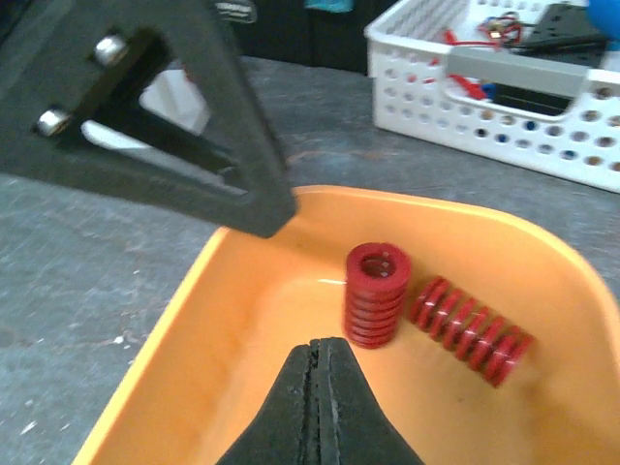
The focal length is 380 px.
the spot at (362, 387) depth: 2.6 inches
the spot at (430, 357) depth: 7.4 inches
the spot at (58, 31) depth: 2.6 inches
